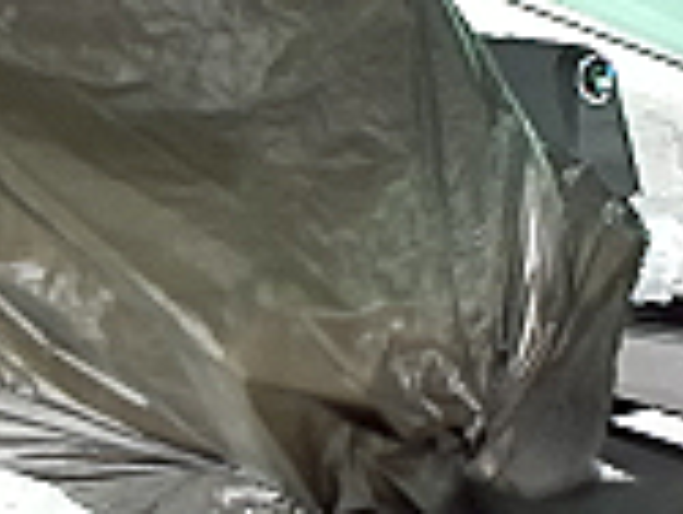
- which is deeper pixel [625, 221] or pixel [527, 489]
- pixel [625, 221]
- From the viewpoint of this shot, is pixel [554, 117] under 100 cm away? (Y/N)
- Y
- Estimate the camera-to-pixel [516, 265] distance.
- 14.5 cm
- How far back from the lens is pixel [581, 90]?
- 61.3 cm
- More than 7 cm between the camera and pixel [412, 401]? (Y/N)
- Y
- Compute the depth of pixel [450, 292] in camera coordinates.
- 13.9 cm
